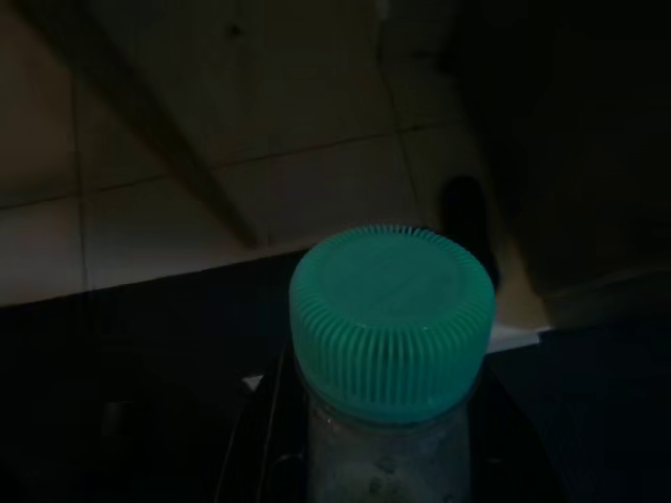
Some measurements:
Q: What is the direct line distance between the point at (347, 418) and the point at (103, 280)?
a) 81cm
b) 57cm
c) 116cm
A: b
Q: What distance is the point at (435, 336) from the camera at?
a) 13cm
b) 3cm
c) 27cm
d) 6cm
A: d
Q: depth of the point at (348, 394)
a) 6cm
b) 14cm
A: a
